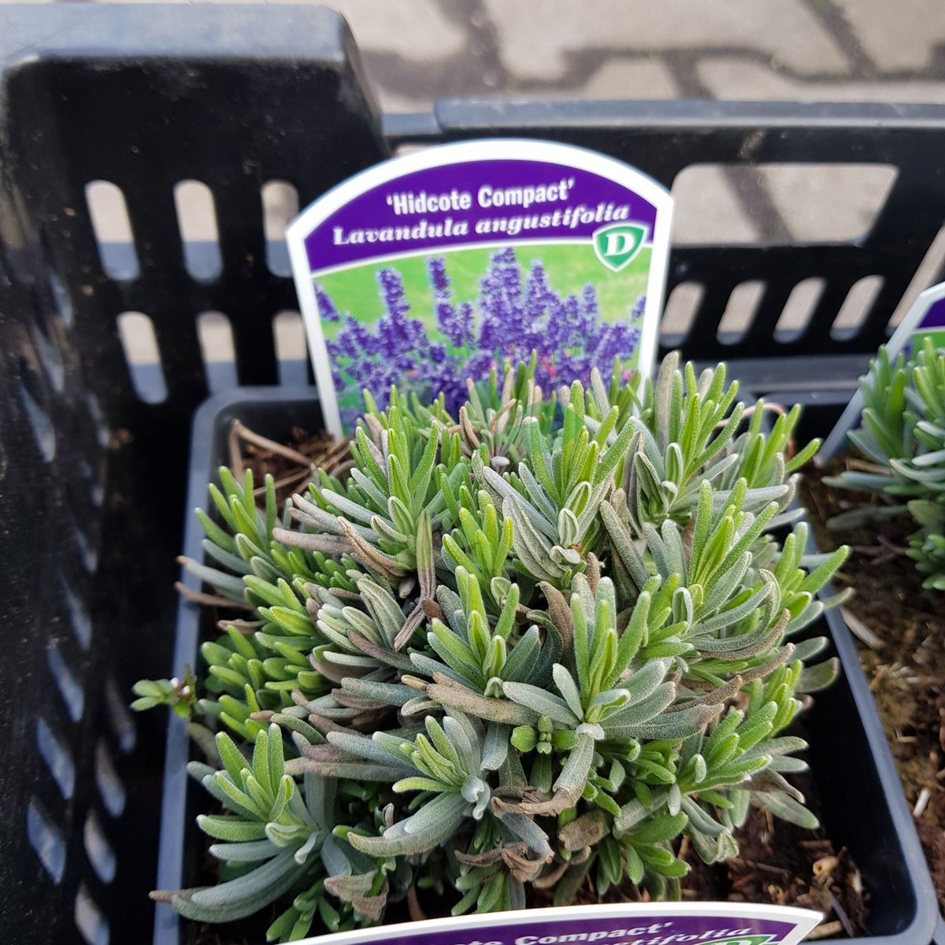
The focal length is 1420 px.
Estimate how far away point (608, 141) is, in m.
0.24
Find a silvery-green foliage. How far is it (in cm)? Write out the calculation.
Pixel: (516, 646)
Endpoints: (172, 896), (814, 447)
Size in pixels = √((814 − 172)² + (896 − 447)²) = 783 px
Actual size ≈ 11.0 cm
Distance = focal length × actual size / size in pixels = 1420 × 11.0 / 783 = 19.9 cm
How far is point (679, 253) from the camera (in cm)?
26.6
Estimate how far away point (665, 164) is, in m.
0.25
